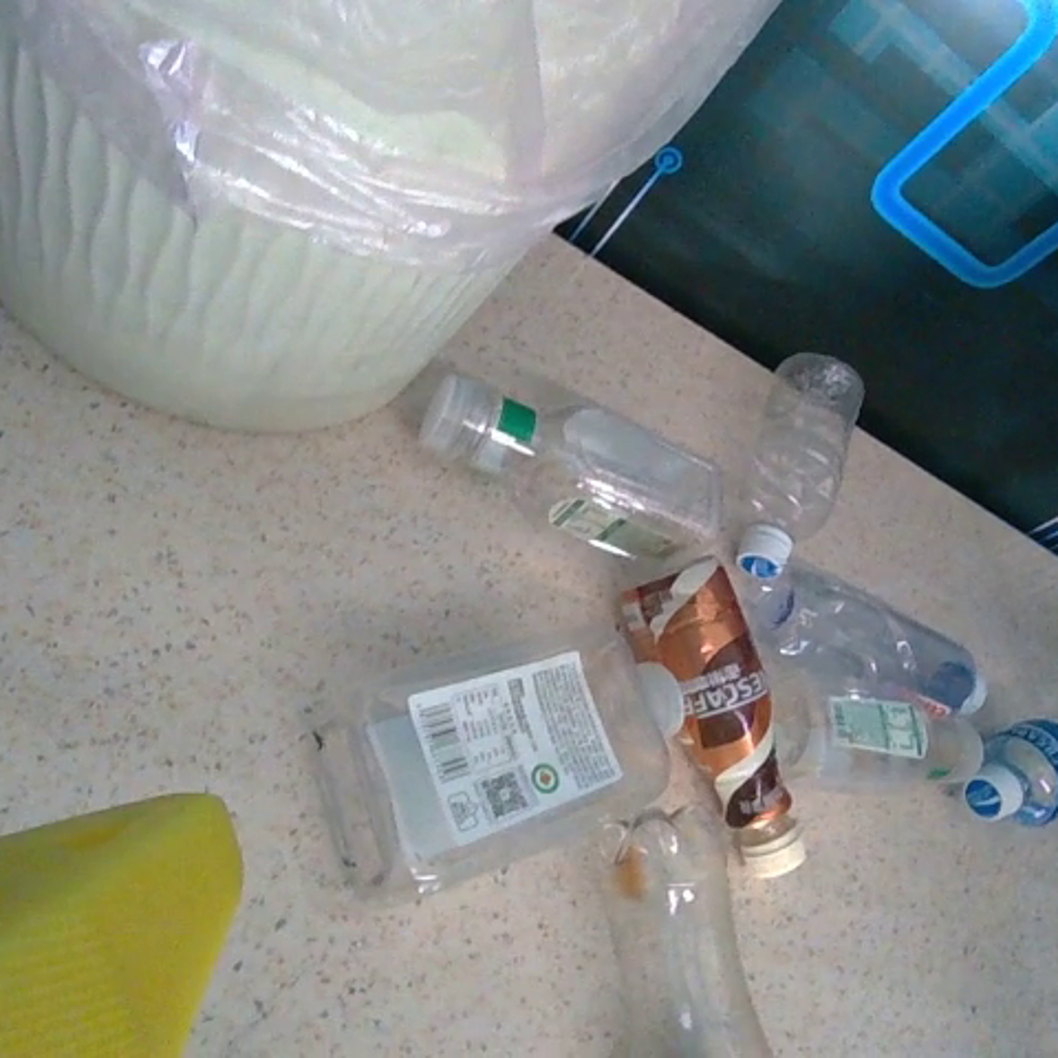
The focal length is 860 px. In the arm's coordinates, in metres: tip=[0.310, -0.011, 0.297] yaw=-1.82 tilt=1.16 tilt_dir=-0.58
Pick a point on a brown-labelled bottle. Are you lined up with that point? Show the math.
Brown-labelled bottle: at (717, 695)
Spot straight below the gripper: (165, 996)
Offset right in the picture ≈ 0.203 m
Offset up in the picture ≈ 0.142 m
Picture right, in the arm's axes = (cos(yaw), sin(yaw)) = (cos(-1.82), sin(-1.82)) = (-0.247, -0.969)
Picture up, in the arm's axes = (-sin(yaw), cos(yaw)) = (0.969, -0.247)
Move = offset right · picture right + offset up · picture up = 0.203 · (-0.247, -0.969) + 0.142 · (0.969, -0.247) = (0.087, -0.232) m
Goal = tip + move = (0.310, -0.011) + (0.087, -0.232) = (0.397, -0.243) m
Length of the move = √(0.087² + (-0.232)²) = 0.248 m
Lined up (within 0.02 m)? 0.248 ≥ 0.02, so no
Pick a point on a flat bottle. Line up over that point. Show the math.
Flat bottle: at (492, 759)
Spot straight below the gripper: (165, 996)
Offset right in the picture ≈ 0.087 m
Offset up in the picture ≈ 0.087 m
Picture right, in the arm's axes = (cos(yaw), sin(yaw)) = (cos(-1.82), sin(-1.82)) = (-0.247, -0.969)
Picture up, in the arm's axes = (-sin(yaw), cos(yaw)) = (0.969, -0.247)
Move = offset right · picture right + offset up · picture up = 0.087 · (-0.247, -0.969) + 0.087 · (0.969, -0.247) = (0.063, -0.106) m
Goal = tip + move = (0.310, -0.011) + (0.063, -0.106) = (0.373, -0.117) m
Length of the move = √(0.063² + (-0.106)²) = 0.123 m
Already lined up (within 0.02 m)? 0.123 ≥ 0.02, so no
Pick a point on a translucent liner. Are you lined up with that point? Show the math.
Translucent liner: at (382, 111)
Spot straight below the gripper: (165, 996)
Offset right in the picture ≈ -0.041 m (as if seen from straight overhead; perspective puts the point's pixel right of the landing spot)
Offset up in the picture ≈ 0.200 m
Picture right, in the arm's axes = (cos(yaw), sin(yaw)) = (cos(-1.82), sin(-1.82)) = (-0.247, -0.969)
Picture up, in the arm's axes = (-sin(yaw), cos(yaw)) = (0.969, -0.247)
Move = offset right · picture right + offset up · picture up = -0.041 · (-0.247, -0.969) + 0.200 · (0.969, -0.247) = (0.204, -0.010) m
Goal = tip + move = (0.310, -0.011) + (0.204, -0.010) = (0.514, -0.021) m
Length of the move = √(0.204² + (-0.010)²) = 0.204 m
Lined up (within 0.02 m)? 0.204 ≥ 0.02, so no
